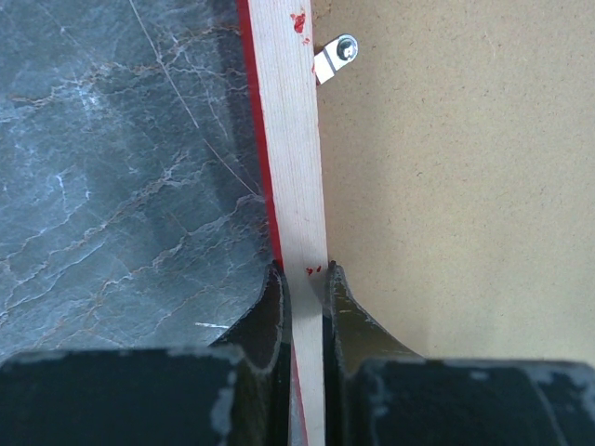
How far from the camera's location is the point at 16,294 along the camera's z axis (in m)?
0.134

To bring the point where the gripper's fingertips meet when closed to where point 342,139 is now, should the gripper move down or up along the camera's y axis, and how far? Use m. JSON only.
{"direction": "up", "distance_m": 0.046}

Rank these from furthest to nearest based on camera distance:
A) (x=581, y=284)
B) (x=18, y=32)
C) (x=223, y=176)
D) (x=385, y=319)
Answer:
(x=581, y=284), (x=385, y=319), (x=223, y=176), (x=18, y=32)

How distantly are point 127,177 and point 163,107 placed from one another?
2.5cm

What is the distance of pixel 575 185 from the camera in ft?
0.554

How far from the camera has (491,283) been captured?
18.4 cm

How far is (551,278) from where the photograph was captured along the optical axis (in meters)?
0.194

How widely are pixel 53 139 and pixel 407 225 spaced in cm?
12.0

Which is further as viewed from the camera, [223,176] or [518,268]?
[518,268]

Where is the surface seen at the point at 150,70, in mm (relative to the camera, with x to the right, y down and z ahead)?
(-41, -42, 113)

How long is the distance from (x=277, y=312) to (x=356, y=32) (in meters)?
0.082

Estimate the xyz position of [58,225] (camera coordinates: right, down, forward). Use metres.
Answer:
(-0.074, 0.001, 0.127)

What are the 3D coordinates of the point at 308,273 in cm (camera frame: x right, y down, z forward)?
(0.4, 1.7, 13.6)

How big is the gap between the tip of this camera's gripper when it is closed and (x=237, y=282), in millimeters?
29

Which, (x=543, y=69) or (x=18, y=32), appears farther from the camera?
(x=543, y=69)

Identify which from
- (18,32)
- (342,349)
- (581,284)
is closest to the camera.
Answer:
(342,349)

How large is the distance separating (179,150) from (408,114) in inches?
2.94

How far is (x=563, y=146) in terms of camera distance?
0.514 ft

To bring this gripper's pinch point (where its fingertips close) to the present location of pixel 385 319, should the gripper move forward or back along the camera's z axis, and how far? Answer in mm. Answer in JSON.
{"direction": "forward", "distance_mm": 27}

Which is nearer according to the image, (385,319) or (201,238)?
(201,238)

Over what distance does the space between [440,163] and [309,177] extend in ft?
0.181

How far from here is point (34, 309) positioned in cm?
13.9

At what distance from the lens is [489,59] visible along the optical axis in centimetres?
13.0

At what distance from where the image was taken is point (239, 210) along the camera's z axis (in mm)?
141

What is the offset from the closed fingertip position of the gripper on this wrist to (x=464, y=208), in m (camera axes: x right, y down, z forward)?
(0.062, -0.025, 0.009)

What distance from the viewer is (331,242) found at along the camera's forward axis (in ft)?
0.490

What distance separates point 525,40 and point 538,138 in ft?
0.130
